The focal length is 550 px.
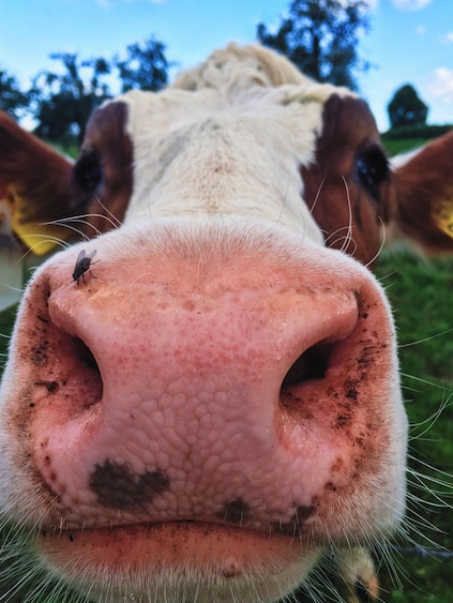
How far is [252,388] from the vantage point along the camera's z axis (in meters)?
1.08

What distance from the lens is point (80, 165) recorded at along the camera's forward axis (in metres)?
3.25

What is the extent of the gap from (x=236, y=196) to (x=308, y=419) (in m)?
0.83

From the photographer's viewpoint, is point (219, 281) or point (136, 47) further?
point (136, 47)

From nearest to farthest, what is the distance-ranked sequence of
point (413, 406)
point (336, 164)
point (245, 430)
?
1. point (245, 430)
2. point (336, 164)
3. point (413, 406)

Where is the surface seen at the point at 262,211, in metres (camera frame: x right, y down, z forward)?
(0.11, -0.28, 1.73)

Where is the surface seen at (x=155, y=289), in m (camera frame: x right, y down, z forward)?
(-0.15, -0.03, 1.17)

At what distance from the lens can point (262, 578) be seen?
1.32 m

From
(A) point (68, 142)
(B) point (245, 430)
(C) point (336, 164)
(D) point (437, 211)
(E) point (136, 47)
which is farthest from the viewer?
(E) point (136, 47)

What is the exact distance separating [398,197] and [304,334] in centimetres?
271

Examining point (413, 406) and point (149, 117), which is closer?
point (149, 117)

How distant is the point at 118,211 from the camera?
9.59 ft

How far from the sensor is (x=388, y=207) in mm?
3471

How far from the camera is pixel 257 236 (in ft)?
4.51

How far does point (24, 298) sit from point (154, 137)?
1.67 meters

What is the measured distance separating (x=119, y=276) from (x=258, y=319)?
341 mm

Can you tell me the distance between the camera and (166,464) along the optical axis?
3.81 ft

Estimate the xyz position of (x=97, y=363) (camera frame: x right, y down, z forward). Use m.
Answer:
(-0.26, 0.13, 1.14)

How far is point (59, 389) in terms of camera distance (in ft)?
4.25

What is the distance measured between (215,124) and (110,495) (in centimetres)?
167

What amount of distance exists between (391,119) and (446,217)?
50.9 m

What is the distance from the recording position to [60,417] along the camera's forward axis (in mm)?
1263
